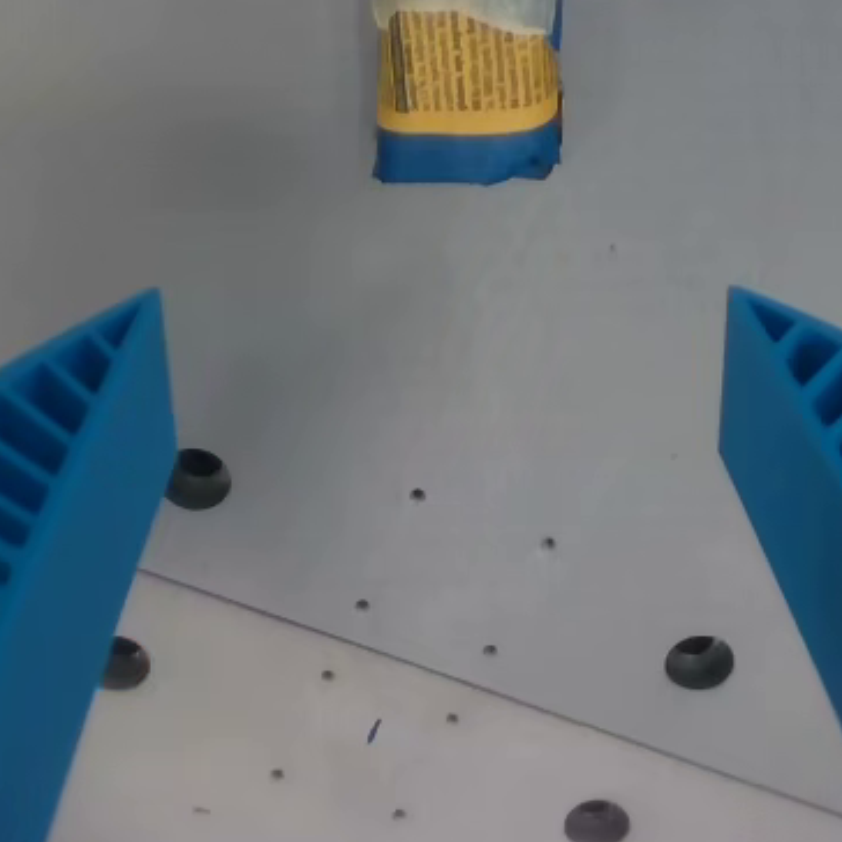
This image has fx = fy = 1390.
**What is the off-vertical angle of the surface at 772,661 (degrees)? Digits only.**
90

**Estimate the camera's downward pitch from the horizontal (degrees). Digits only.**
60

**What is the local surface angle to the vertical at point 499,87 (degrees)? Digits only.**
80

